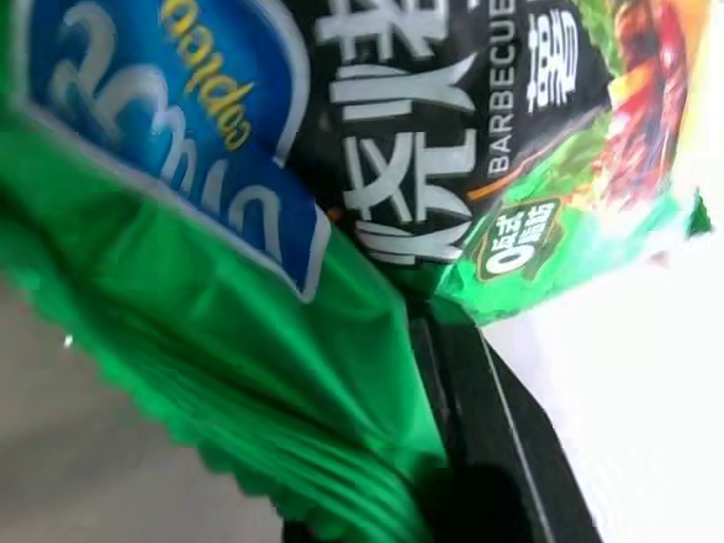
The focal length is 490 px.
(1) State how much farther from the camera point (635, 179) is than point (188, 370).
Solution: 3.2 centimeters
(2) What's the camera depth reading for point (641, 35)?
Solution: 7.9 centimeters
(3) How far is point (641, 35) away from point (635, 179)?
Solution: 2.7 centimeters
